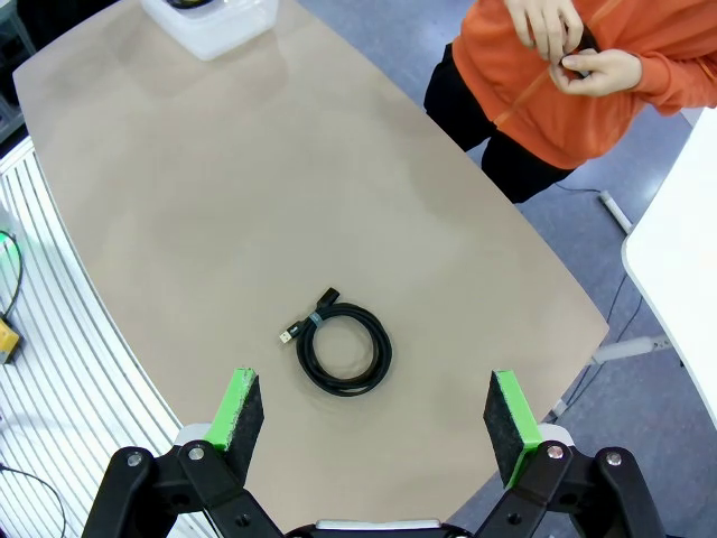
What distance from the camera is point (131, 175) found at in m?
0.558

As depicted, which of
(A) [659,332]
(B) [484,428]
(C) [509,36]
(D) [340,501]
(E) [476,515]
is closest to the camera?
(D) [340,501]

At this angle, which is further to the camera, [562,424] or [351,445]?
[562,424]

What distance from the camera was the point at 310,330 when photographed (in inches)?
20.41

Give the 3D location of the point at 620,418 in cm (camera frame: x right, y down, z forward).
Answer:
(117.1, 64.0, 149.3)

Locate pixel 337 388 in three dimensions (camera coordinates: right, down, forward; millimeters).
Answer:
(-29, 141, 501)

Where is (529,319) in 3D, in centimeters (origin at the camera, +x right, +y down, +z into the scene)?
(25.9, 6.6, 58.6)

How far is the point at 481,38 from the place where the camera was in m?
0.635

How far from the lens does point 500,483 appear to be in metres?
1.389

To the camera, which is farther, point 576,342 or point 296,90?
point 296,90

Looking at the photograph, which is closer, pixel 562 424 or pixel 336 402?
pixel 336 402

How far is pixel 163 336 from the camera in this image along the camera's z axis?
0.502 meters

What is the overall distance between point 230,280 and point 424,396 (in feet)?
1.010

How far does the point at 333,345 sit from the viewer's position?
1.751ft

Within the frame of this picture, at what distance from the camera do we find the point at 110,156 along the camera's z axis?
0.562 meters

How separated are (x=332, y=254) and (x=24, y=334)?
633mm

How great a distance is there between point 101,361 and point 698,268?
1.248 metres

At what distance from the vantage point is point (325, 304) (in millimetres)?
537

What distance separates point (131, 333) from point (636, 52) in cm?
85.5

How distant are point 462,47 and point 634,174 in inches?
72.03

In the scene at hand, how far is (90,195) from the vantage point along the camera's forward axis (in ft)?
1.768

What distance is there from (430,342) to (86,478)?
25.38 inches

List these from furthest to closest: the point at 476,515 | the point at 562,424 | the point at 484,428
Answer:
the point at 562,424 → the point at 476,515 → the point at 484,428
